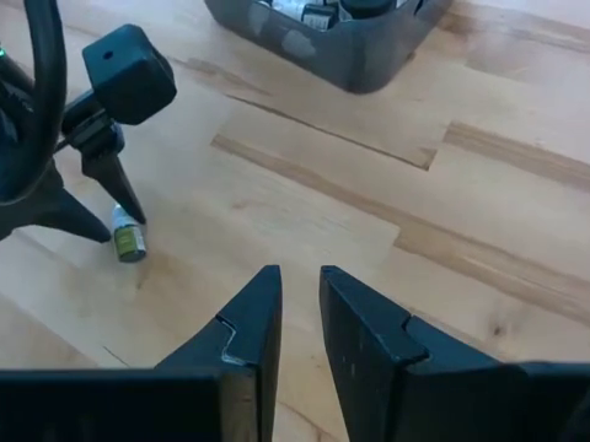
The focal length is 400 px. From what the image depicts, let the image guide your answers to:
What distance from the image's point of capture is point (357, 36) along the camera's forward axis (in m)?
0.242

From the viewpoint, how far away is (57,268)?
29.2cm

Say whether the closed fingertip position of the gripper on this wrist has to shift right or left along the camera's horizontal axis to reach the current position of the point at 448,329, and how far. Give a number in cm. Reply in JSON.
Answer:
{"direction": "right", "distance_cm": 8.6}

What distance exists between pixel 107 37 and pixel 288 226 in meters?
0.155

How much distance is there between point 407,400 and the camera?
5.8cm

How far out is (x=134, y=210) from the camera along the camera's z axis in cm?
27.9

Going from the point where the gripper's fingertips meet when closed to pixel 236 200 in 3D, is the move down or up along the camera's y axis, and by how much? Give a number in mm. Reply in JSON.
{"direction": "up", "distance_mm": 33}

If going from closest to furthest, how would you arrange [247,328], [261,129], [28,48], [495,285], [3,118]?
[247,328] → [3,118] → [495,285] → [261,129] → [28,48]

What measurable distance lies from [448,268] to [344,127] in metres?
0.121

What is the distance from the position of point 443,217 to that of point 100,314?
0.243 meters

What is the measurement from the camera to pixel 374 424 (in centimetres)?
7.1

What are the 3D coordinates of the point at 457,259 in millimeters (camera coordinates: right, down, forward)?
(100, 24, 253)

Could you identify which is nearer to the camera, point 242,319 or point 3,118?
point 242,319

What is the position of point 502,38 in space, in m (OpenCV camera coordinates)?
(0.150, -0.133, 0.299)

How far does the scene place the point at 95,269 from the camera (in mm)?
287

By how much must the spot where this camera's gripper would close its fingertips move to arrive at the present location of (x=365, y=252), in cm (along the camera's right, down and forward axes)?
(4.2, 0.2, 15.3)

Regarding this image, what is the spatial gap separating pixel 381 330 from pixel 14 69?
23.4 centimetres

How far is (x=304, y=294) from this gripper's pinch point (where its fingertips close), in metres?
0.153

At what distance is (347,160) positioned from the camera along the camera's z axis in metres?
0.286

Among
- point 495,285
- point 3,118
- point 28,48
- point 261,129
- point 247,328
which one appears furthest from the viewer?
point 28,48

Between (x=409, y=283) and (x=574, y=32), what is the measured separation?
0.706 feet

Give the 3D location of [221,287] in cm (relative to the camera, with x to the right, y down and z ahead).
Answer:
(-5.0, 4.5, 26.9)

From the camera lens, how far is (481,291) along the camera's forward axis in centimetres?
24.5

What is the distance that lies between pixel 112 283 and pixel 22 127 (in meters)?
0.144

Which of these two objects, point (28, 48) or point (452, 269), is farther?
point (28, 48)

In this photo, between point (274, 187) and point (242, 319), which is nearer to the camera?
point (242, 319)

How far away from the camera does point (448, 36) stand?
30.6cm
